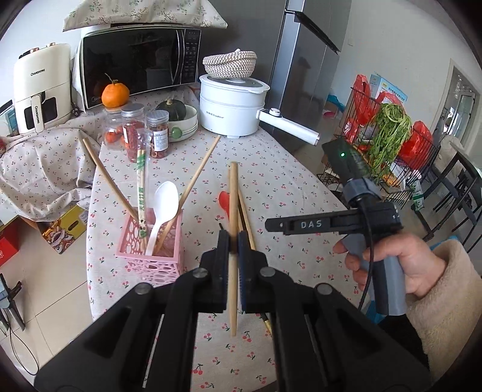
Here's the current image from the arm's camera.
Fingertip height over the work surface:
175 millimetres
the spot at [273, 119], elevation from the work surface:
99 millimetres
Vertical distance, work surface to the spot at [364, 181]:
212 millimetres
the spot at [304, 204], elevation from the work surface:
0 millimetres
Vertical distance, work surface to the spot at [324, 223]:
169 millimetres
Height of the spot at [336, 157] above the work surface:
211 millimetres
